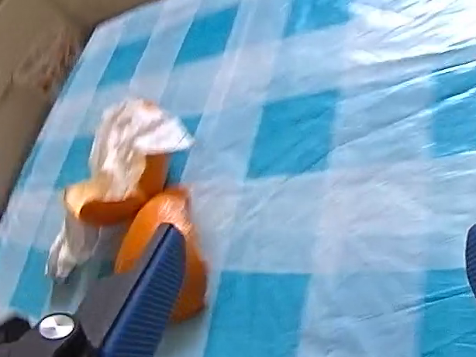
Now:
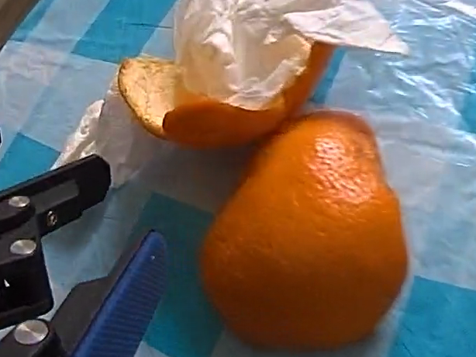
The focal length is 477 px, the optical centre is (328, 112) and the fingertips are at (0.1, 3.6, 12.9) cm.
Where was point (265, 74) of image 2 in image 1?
[127, 179]
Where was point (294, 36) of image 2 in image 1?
[138, 154]
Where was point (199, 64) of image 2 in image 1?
[102, 180]
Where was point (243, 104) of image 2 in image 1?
[113, 199]
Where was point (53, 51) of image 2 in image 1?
[43, 191]
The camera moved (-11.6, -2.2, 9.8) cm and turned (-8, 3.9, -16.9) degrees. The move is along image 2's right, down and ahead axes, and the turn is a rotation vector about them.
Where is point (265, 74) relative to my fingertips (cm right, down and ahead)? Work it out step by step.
Match in image 1: (127, 179)
Lens distortion: too large to triangulate
Depth by eye: about 16.0 cm
Right of the camera = (x - centre x) * depth / focal length = (265 - 328) * 16.0 / 477 = -2.1 cm
Down from the camera = (y - centre y) * depth / focal length = (74 - 112) * 16.0 / 477 = -1.3 cm
From the fingertips = (right, down, depth) - fingertips = (-2.1, -1.3, 16.0) - (0.1, 3.6, 12.9) = (-2.2, -4.9, 3.1) cm
Between the fingers? no
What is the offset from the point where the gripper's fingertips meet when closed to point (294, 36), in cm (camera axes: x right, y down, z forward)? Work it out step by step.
Match in image 1: (138, 154)
Lens distortion: too large to triangulate
Depth by eye: about 16.2 cm
Right of the camera = (x - centre x) * depth / focal length = (294 - 328) * 16.2 / 477 = -1.2 cm
Down from the camera = (y - centre y) * depth / focal length = (36 - 112) * 16.2 / 477 = -2.6 cm
From the fingertips = (right, down, depth) - fingertips = (-1.2, -2.6, 16.2) - (0.1, 3.6, 12.9) = (-1.3, -6.2, 3.3) cm
Between the fingers? no
